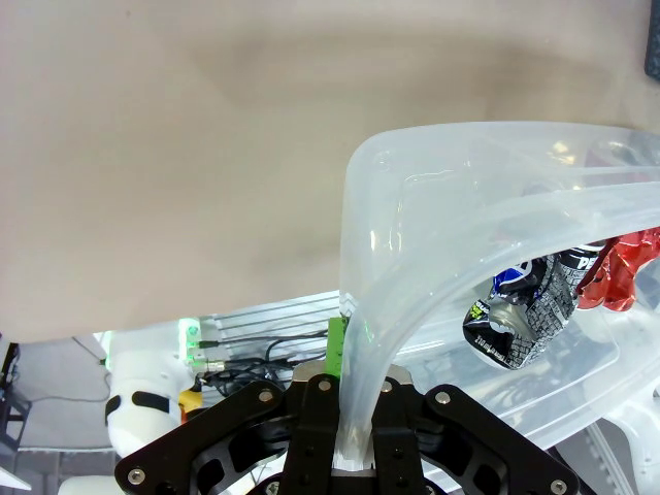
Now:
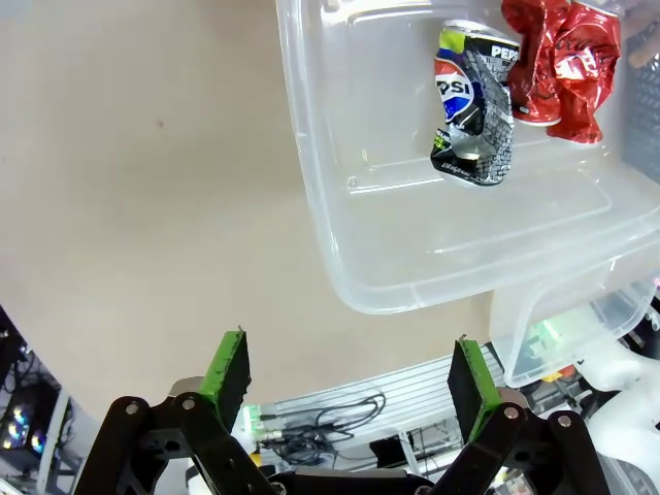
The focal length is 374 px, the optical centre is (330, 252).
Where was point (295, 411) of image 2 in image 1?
[242, 339]
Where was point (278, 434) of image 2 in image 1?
[221, 367]
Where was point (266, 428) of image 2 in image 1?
[207, 358]
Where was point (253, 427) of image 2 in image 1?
[190, 355]
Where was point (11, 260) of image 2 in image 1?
out of view
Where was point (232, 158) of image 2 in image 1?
out of view
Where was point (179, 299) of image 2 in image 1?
[91, 150]
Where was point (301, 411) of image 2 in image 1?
[249, 340]
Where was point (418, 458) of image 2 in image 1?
hidden
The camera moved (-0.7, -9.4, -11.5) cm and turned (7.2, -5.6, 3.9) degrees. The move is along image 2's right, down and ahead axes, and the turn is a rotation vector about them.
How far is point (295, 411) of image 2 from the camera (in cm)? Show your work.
In image 1: (242, 339)
Lens distortion: too large to triangulate
Depth: about 78.6 cm
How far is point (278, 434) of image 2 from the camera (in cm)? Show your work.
In image 1: (221, 367)
Lens distortion: too large to triangulate
Depth: about 72.9 cm
